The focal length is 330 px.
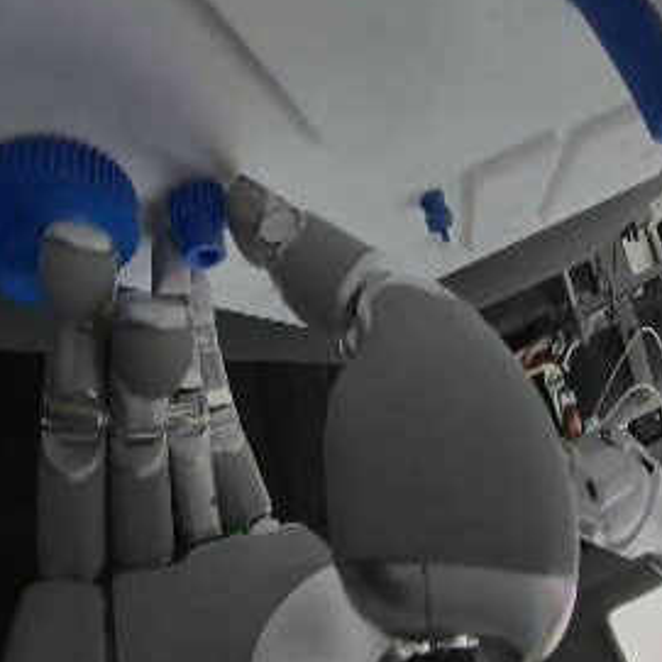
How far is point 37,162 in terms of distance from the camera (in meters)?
0.058

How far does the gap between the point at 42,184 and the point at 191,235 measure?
0.155 feet

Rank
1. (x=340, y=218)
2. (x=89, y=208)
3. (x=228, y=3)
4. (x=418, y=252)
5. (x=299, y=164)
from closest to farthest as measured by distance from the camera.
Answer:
(x=228, y=3)
(x=89, y=208)
(x=299, y=164)
(x=340, y=218)
(x=418, y=252)

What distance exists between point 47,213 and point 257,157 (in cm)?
6.8

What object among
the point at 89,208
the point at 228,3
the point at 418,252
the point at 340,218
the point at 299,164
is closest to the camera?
the point at 228,3

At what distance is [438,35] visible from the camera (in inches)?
3.00

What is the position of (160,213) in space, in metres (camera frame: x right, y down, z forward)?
(-0.062, -0.035, 0.108)

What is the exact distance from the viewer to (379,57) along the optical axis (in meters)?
0.077

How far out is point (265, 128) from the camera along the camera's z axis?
9.4cm

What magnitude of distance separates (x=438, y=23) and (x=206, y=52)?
0.060 m

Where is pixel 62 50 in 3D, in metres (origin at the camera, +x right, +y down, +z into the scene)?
(-0.056, -0.050, 0.046)

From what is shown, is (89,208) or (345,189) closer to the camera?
(89,208)

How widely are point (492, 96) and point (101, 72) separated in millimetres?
126

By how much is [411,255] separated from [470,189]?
0.261ft

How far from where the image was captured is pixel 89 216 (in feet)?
0.237

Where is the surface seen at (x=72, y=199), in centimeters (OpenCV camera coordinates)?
(-6.7, -2.9, 6.6)

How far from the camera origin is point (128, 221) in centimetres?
8.5

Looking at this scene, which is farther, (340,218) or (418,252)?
(418,252)

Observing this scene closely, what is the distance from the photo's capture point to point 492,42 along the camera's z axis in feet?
0.269

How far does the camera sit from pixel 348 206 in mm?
153

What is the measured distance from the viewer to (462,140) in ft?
0.422

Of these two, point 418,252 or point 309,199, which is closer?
point 309,199

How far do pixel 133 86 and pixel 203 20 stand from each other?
0.022 metres
